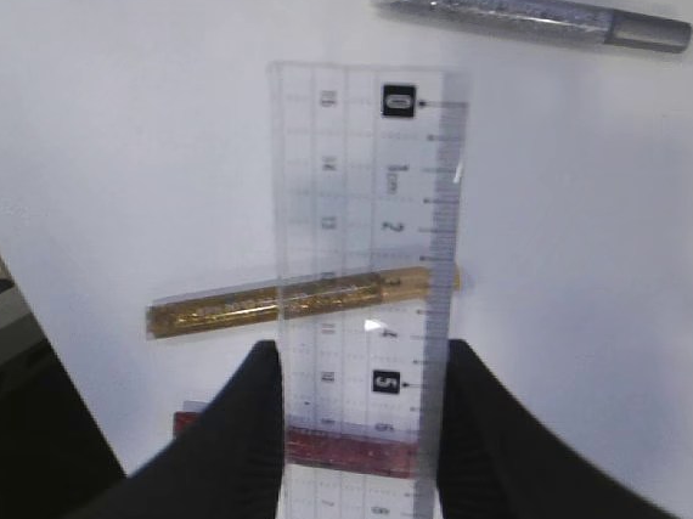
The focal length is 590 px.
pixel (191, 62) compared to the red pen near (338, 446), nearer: red pen near (338, 446)
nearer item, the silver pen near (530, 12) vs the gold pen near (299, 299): gold pen
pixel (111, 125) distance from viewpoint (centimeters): 26.2
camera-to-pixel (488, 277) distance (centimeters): 25.4
